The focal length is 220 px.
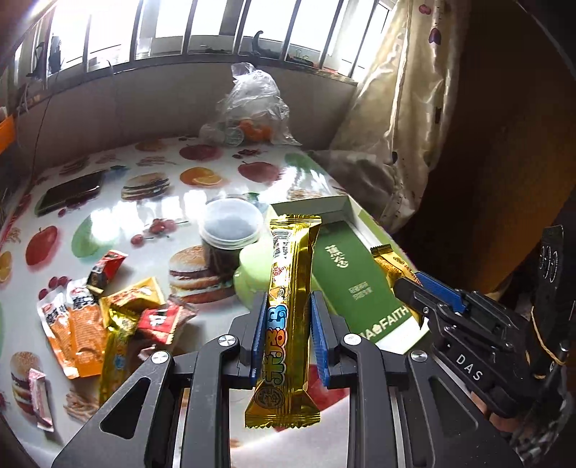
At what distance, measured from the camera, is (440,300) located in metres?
0.131

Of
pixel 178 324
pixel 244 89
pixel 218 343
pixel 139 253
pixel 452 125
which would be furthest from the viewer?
pixel 452 125

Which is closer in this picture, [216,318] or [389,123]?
[216,318]

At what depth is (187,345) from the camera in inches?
7.26

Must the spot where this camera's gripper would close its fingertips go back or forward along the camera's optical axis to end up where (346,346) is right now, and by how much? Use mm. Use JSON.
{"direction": "back", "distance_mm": 57}

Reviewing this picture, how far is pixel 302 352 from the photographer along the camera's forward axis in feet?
0.306

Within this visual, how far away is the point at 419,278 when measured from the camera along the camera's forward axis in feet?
0.567

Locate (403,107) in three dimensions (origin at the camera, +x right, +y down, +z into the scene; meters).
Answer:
(0.360, -0.415, 0.519)

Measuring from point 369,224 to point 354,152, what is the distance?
444 millimetres

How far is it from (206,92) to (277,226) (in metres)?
0.535

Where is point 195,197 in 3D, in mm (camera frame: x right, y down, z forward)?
(-146, -72, 332)

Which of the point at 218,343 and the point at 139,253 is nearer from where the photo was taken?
the point at 218,343

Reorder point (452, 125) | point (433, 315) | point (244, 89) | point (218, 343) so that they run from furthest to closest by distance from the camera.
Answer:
point (452, 125) > point (244, 89) > point (433, 315) > point (218, 343)

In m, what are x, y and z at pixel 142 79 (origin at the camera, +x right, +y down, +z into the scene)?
(-0.354, -0.401, 0.347)

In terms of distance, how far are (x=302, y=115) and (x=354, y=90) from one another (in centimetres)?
23.6

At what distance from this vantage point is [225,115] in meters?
0.429

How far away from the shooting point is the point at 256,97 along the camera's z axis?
0.406m

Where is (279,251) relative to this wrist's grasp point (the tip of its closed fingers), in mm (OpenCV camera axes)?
(-4, -29, 2)

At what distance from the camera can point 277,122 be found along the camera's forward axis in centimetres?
44.3

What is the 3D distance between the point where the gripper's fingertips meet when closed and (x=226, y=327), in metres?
0.112

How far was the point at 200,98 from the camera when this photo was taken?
464 mm

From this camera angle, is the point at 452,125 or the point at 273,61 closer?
the point at 273,61

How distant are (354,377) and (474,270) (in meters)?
0.935

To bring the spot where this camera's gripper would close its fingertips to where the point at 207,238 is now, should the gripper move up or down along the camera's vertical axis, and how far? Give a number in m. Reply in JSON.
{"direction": "up", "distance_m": 0.038}

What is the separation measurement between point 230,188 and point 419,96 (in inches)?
25.34

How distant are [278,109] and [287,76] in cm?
22.1

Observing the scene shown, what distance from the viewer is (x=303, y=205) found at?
324mm
